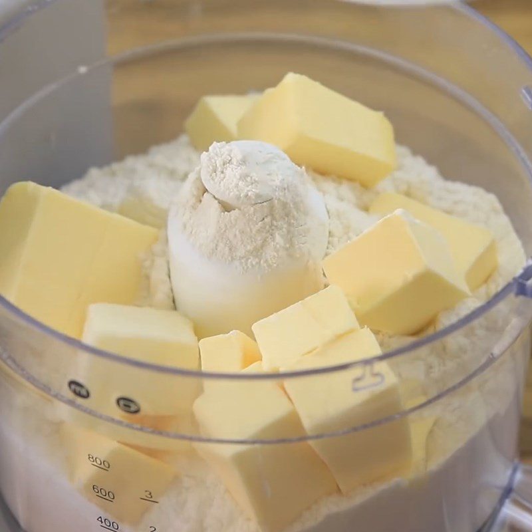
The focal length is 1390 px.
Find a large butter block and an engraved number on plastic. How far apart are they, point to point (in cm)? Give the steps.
Large butter block: at (352, 412), depth ~ 39.4 cm
Engraved number on plastic: at (367, 378), depth ~ 38.8 cm
Difference in the image plane ~ 1.1 cm
Depth difference = 39.4 - 38.8 = 0.6 cm
Total distance = sqrt(difference in the image plane**2 + depth difference**2) = sqrt(1.1**2 + 0.6**2) = 1.3 cm
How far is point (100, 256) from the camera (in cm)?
46.8
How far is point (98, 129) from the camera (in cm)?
57.4
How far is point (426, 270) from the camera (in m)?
0.42
